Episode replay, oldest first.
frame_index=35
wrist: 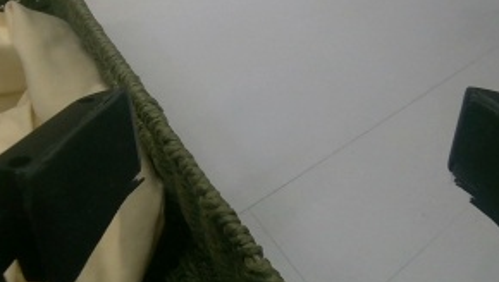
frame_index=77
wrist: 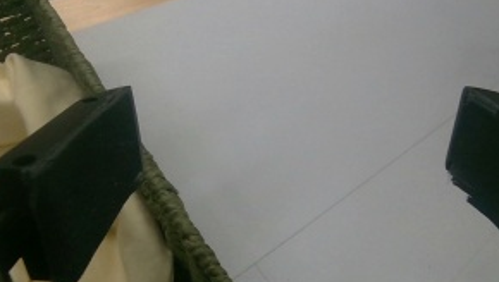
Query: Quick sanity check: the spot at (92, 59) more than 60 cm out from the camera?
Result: no
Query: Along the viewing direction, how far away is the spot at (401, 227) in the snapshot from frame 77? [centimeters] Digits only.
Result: 27.3
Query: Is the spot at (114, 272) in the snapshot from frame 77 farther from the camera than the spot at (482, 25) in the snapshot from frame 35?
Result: no
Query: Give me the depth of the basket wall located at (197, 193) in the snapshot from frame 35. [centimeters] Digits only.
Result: 13.0
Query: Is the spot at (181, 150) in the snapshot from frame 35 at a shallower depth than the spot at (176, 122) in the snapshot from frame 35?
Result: yes
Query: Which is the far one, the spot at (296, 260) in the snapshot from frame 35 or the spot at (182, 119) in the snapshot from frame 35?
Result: spot at (182, 119) in the snapshot from frame 35
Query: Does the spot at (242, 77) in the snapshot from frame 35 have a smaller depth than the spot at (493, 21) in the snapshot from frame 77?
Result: yes
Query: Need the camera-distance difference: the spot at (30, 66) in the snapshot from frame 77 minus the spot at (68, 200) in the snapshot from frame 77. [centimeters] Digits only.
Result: 17.7
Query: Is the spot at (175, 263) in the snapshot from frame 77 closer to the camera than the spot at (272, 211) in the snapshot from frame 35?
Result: yes
